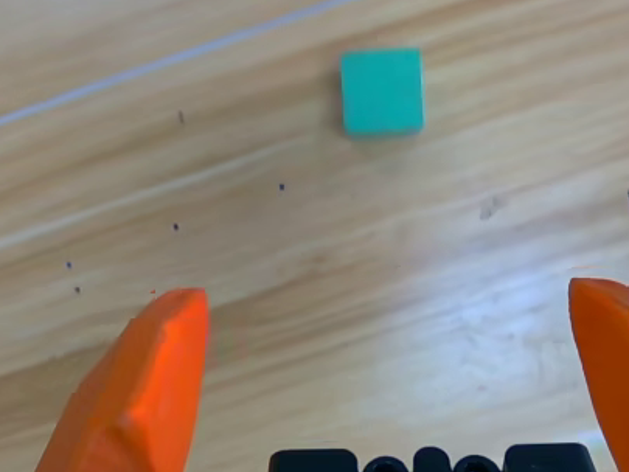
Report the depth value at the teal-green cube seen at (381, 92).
0.307 m
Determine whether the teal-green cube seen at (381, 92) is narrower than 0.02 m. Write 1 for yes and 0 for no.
0
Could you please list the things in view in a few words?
Teal cube, orange gripper fingers, wooden surface, blue line
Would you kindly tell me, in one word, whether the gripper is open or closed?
Open
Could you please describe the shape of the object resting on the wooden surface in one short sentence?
It is shaped like a cube.
